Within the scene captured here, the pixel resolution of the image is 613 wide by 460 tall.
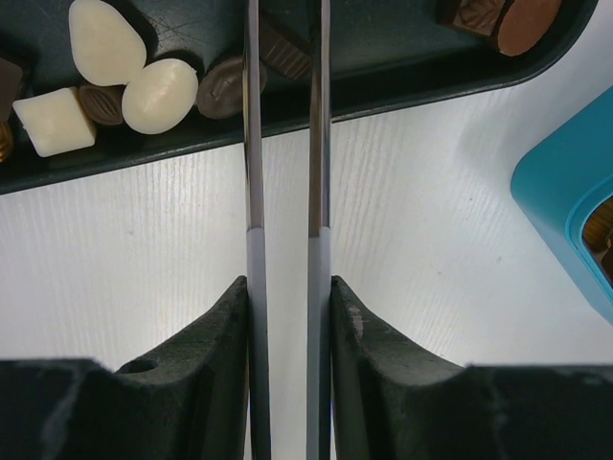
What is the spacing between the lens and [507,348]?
0.344 metres

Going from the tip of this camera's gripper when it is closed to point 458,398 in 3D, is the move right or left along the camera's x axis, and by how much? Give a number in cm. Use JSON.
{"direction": "right", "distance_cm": 1.9}

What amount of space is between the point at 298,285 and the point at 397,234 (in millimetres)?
73

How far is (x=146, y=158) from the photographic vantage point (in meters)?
0.194

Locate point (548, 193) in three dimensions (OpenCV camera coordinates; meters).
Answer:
(0.133, -0.020, 0.230)

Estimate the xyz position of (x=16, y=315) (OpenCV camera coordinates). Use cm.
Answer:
(-18.6, 5.5, 25.8)

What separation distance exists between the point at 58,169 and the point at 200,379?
17.3 centimetres

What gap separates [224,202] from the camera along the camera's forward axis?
238 mm

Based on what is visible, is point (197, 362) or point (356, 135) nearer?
point (197, 362)

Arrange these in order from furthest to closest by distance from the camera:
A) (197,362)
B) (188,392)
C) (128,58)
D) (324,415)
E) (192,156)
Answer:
(192,156), (128,58), (324,415), (197,362), (188,392)

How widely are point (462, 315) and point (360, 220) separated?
0.124 m

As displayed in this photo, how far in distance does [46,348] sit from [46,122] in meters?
0.170

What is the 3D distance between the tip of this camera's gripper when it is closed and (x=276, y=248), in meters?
0.111

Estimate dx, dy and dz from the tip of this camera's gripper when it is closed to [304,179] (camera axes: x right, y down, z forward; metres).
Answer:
(0.004, -0.048, 0.089)

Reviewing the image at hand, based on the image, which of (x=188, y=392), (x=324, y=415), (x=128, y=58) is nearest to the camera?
(x=188, y=392)

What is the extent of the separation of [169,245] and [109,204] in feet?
0.134

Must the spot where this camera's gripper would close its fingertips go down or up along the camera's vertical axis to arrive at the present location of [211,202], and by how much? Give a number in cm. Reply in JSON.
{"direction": "up", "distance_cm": 3.5}

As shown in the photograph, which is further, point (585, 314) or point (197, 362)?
point (585, 314)

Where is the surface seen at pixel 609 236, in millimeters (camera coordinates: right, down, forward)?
(178, 4, 246)

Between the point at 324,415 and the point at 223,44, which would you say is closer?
the point at 324,415

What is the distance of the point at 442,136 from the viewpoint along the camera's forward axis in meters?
0.237

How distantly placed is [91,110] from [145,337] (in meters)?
0.161

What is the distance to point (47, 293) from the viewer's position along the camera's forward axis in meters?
0.253

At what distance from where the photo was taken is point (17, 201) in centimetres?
22.0

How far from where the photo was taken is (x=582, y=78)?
9.11 inches

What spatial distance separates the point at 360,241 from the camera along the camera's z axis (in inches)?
10.48

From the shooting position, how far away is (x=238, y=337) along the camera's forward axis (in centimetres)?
9.0
